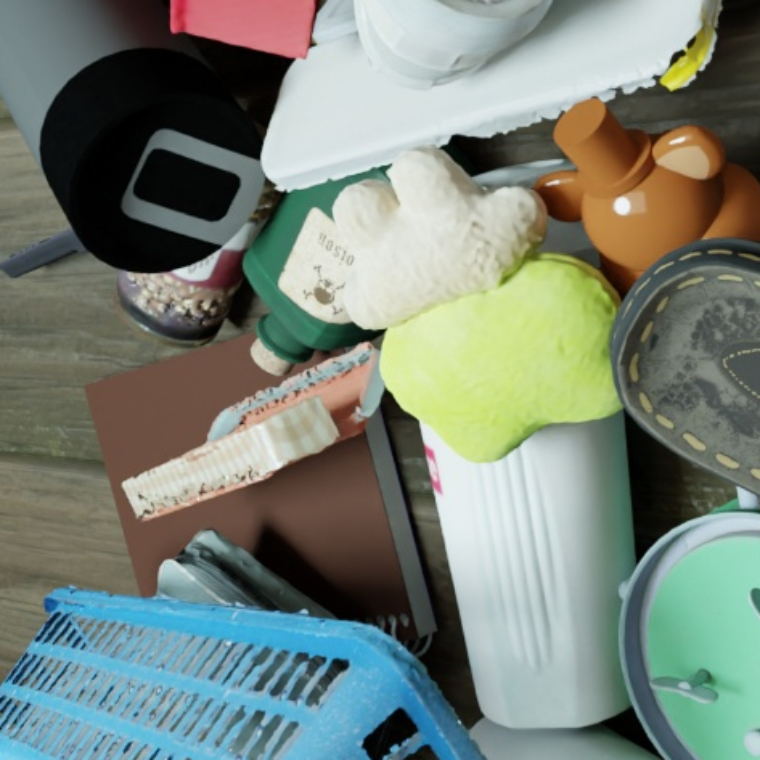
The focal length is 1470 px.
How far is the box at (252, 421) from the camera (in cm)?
65.0
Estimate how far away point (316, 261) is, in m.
0.614
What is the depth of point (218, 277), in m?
0.680
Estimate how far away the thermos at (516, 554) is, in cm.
59.1
